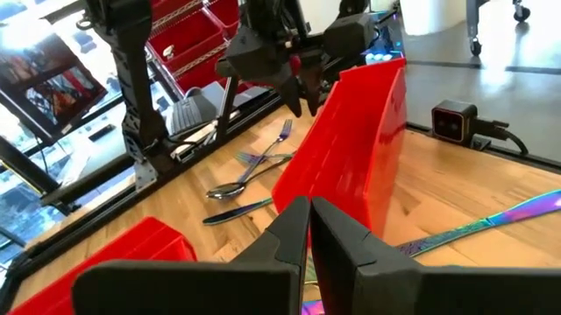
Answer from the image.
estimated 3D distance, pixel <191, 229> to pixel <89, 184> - 0.747 metres.
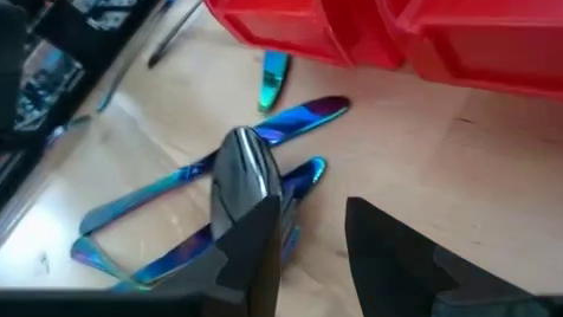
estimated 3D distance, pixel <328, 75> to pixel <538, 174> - 0.111 metres.
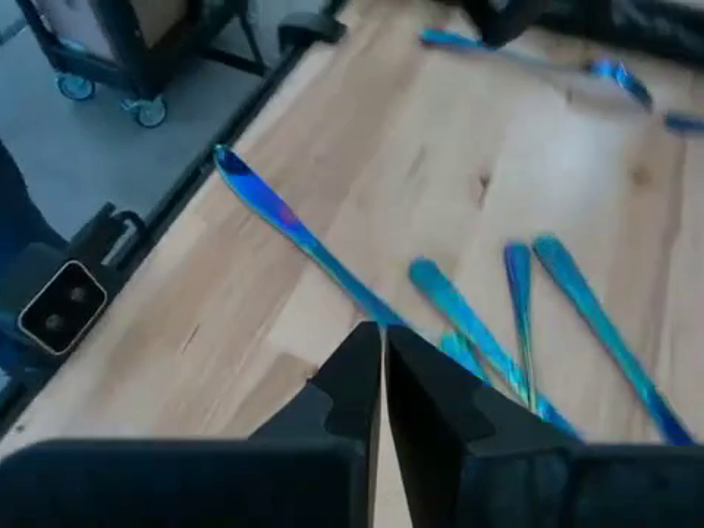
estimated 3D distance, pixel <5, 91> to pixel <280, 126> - 1.842 metres.
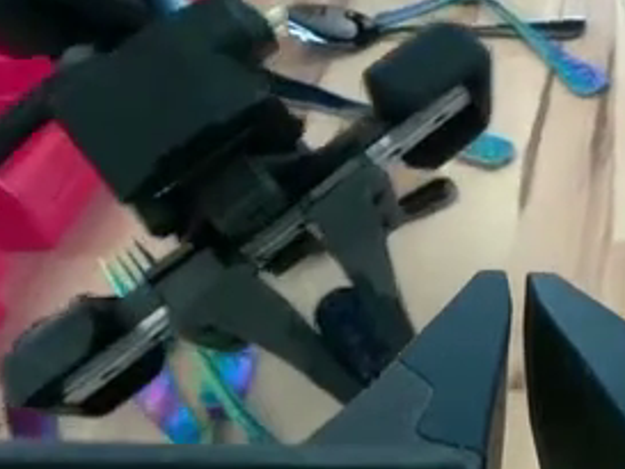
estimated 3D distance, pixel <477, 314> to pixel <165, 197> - 0.160 metres.
